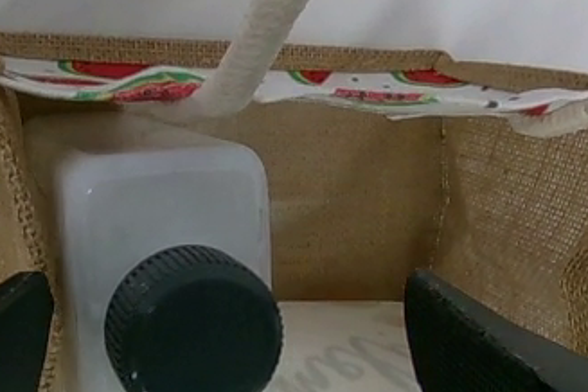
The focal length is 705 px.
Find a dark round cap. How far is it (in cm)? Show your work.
Pixel: (168, 326)
Edge pixels: (124, 390), (261, 279)
Size in the image = √((261 − 124)² + (390 − 279)²) = 176 px
Real size ≈ 3.4 cm
Depth = focal length × real size ÷ size in the image = 705 × 3.4 ÷ 176 = 13.6 cm
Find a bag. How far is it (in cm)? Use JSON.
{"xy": [531, 215], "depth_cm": 25.1}
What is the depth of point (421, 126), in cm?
33.9
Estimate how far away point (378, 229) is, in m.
0.342
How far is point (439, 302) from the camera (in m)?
0.123
